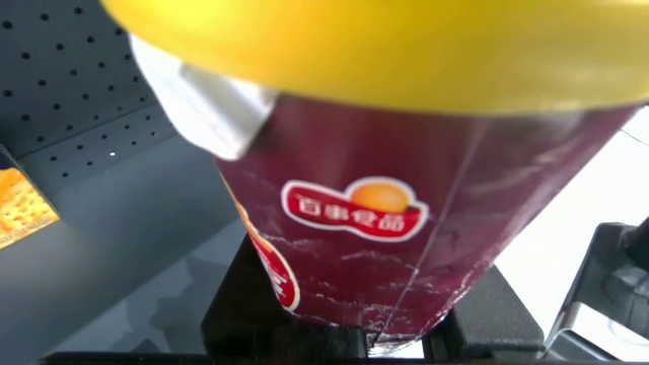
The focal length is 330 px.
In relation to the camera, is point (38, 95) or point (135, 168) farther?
point (135, 168)

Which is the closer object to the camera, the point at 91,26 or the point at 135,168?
the point at 91,26

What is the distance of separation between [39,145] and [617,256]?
28.81 inches

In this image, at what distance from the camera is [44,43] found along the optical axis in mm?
280

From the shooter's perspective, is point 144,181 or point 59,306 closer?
point 59,306

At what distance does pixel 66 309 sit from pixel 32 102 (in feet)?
0.606

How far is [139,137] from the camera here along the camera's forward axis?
39.9 centimetres

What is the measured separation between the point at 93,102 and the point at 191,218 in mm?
150

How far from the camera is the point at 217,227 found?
36.3cm

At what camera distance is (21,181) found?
0.292 metres

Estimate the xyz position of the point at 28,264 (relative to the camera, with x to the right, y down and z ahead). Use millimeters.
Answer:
(-271, 72, 307)

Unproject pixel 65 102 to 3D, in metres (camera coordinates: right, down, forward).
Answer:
(-0.247, -0.079, 0.319)

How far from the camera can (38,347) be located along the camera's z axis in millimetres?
268

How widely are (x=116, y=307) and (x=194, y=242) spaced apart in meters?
0.087

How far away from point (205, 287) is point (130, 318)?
2.58 inches

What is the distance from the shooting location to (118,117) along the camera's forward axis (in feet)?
1.209

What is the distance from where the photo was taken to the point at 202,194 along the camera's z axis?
38.6 cm

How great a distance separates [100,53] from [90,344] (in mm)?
259

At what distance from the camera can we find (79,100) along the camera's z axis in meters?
0.328

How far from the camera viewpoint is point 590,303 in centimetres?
44.0

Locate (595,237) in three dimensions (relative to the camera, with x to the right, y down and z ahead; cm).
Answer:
(41.3, 7.9, 51.4)
